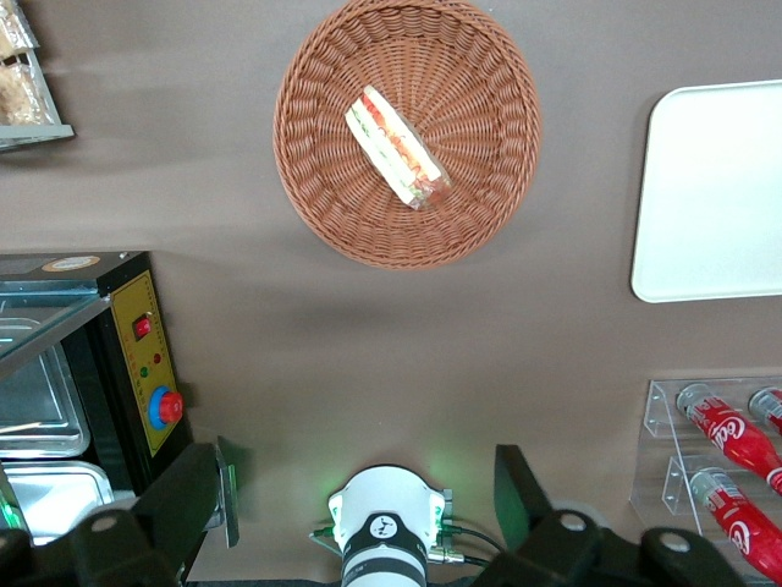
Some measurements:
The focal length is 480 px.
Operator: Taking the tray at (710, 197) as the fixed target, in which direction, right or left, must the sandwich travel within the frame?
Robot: right
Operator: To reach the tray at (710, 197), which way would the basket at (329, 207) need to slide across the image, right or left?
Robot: right
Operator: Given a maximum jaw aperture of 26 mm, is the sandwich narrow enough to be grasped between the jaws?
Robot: no
